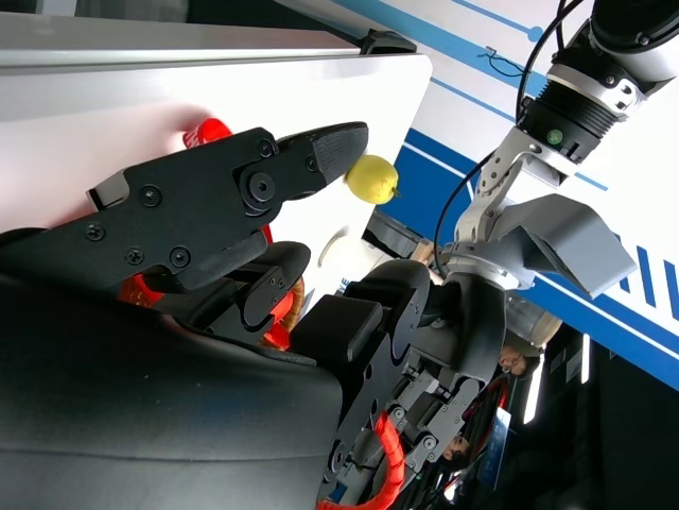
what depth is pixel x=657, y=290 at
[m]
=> 1.035 metres
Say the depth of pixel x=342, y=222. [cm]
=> 63.7 centimetres
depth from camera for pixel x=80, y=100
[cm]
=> 18.3 centimetres
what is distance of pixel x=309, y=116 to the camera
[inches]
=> 14.8 inches
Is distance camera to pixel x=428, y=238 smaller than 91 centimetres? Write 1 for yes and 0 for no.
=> 0
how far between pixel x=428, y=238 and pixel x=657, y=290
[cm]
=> 60.4 centimetres
